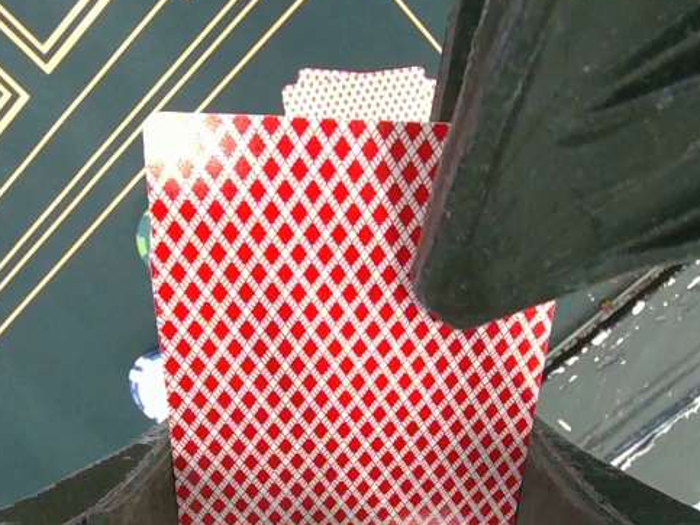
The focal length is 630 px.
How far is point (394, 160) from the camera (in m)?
0.091
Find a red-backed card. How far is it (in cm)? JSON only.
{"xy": [352, 409], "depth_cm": 10.5}
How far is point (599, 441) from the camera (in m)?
0.336
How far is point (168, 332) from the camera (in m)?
0.098
